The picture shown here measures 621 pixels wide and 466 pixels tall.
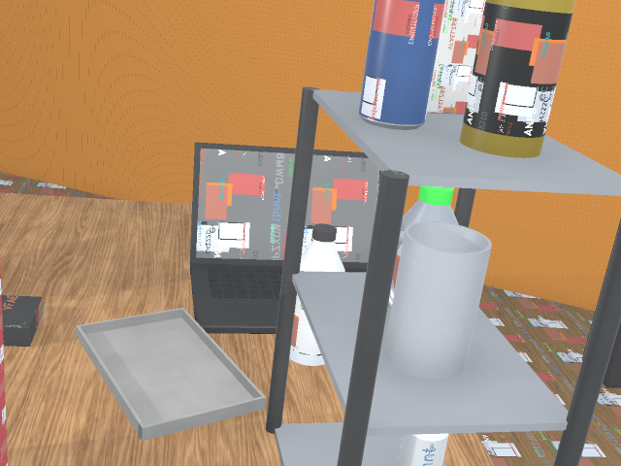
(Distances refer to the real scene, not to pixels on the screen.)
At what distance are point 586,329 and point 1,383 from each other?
241.1 centimetres

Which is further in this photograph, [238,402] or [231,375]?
[231,375]

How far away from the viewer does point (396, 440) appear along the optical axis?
0.835 m

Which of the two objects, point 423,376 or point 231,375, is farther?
point 231,375

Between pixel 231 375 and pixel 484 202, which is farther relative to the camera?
pixel 484 202

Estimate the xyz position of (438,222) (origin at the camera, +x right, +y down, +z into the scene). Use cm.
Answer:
(10.6, -0.8, 62.6)

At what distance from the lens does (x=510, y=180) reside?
0.482 metres

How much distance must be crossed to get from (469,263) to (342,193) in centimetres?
68.3

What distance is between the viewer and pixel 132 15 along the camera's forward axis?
3.122m

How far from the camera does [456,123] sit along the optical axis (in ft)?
2.064

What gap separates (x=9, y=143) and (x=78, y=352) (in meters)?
2.878

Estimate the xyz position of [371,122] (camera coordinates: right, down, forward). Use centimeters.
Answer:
(4.7, -8.6, 58.6)

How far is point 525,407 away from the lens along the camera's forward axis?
58.1 cm

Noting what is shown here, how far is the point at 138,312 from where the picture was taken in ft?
3.466

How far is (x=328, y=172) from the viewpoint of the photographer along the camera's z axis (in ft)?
4.055

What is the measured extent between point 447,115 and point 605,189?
0.194 meters

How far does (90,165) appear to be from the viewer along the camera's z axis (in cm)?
341.8
